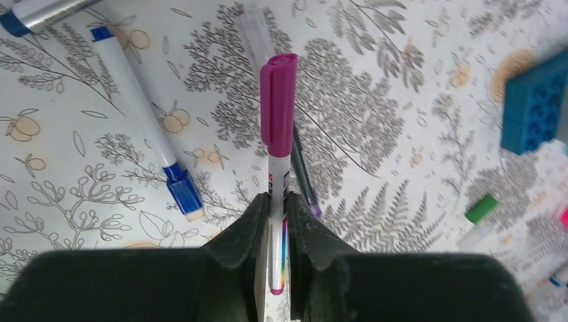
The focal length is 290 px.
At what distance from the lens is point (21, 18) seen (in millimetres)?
112

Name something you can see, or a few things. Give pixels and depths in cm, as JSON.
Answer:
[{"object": "magenta-capped pen", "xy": [276, 174], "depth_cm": 13.0}, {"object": "thin dark pen", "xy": [305, 174], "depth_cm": 20.0}]

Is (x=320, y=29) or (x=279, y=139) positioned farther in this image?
(x=320, y=29)

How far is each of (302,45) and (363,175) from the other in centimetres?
10.7

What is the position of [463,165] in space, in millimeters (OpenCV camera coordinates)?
(156, 1, 249)

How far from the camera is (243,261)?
2.43 inches

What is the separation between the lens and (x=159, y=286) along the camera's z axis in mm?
31

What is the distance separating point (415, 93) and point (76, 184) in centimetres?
21.7

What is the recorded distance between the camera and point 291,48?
158mm

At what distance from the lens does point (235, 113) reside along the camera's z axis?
0.17 m

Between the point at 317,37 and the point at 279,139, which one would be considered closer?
the point at 279,139

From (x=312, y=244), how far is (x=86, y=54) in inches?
5.25

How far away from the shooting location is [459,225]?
290mm

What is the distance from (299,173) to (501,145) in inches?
7.50

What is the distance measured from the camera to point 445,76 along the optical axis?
7.82 inches

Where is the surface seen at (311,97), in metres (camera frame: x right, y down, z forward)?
(0.016, -0.040, 0.175)

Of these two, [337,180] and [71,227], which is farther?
[337,180]

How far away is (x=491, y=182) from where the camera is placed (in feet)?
0.90
